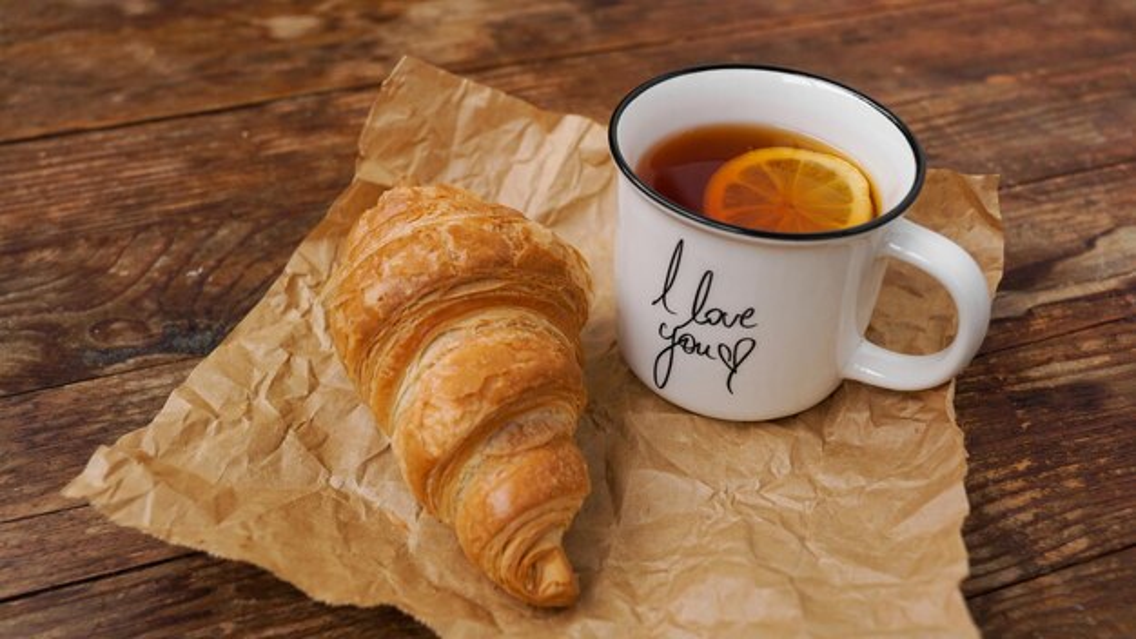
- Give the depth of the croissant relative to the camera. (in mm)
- 478 mm.
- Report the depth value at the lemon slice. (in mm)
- 520 mm.
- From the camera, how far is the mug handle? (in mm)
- 499 mm.
